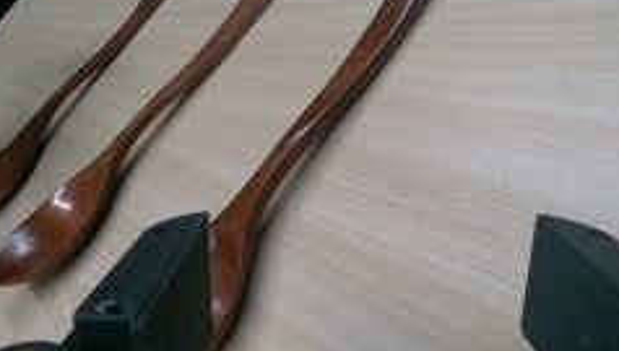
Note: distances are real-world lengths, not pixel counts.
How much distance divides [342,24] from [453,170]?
0.10 m

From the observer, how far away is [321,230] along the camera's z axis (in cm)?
16.9

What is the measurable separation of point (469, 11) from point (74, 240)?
175mm

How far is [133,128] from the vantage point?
25.6 cm

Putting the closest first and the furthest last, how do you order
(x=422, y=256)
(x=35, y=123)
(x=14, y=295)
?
1. (x=422, y=256)
2. (x=14, y=295)
3. (x=35, y=123)

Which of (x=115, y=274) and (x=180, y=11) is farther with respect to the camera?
(x=180, y=11)

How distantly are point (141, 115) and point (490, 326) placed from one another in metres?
0.19

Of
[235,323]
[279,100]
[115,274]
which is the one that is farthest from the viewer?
[279,100]

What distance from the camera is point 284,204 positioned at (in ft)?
0.60

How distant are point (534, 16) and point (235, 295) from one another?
12.0 cm

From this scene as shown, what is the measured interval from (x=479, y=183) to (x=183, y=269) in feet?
0.29

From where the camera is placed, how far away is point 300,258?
167 millimetres

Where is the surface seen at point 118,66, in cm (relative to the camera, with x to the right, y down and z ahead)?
(-11.0, -6.2, 33.0)

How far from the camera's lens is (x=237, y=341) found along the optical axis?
16.1 centimetres

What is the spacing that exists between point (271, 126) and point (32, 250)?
11.5 cm

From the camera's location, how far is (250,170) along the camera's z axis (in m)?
0.20

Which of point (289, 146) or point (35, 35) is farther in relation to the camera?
point (35, 35)

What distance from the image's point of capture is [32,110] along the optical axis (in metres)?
0.37

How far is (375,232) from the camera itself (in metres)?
0.16

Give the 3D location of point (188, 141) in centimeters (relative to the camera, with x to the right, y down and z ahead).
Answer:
(-5.1, -1.4, 24.0)

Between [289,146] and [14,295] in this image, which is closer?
[289,146]

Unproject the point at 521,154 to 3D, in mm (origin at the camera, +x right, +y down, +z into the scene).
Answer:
(54, -5, 145)

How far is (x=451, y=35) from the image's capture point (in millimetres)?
186
